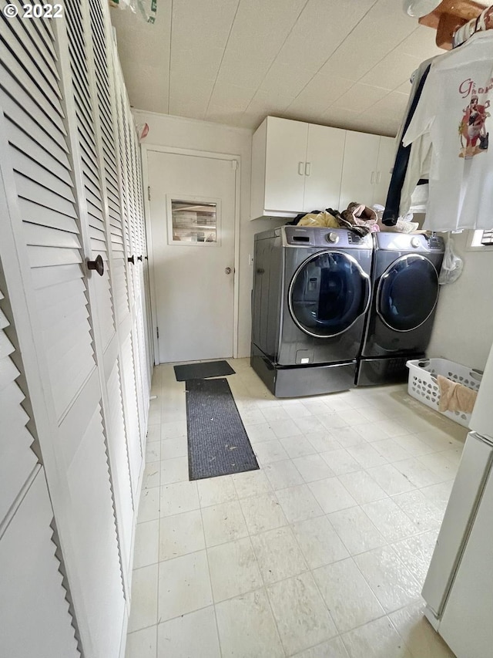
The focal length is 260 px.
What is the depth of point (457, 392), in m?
1.788
